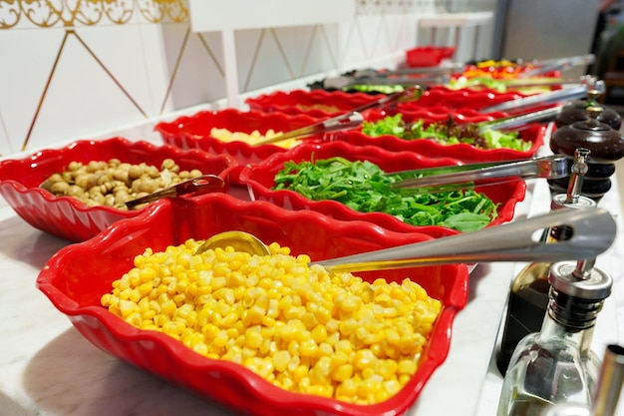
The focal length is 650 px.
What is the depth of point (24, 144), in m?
0.878
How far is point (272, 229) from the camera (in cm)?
66.6
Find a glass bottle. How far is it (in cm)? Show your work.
Position in the image: (538, 272)
Edges: (498, 370), (588, 151)
Apparent span = √((588 − 498)² + (370 − 151)²) = 237 px
Physical span ≈ 22.9 cm
Distance from the camera = focal length × physical span ÷ apparent span = 650 × 22.9 ÷ 237 = 62.8 cm
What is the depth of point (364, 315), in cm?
51.5
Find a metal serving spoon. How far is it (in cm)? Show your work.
Position in the image: (474, 243)
Edges: (196, 252), (615, 234)
Apparent span = √((615 − 196)² + (252 − 234)²) = 419 px
Physical span ≈ 29.4 cm
Distance from the camera = focal length × physical span ÷ apparent span = 650 × 29.4 ÷ 419 = 45.6 cm
